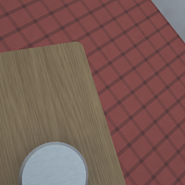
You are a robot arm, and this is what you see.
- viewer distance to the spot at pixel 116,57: 0.378 m
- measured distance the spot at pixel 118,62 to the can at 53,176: 0.209 m
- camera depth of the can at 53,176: 0.266 m
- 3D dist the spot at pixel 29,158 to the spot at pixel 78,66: 0.159 m
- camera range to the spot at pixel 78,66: 0.354 m
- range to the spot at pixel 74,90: 0.342 m
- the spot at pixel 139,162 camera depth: 0.336 m
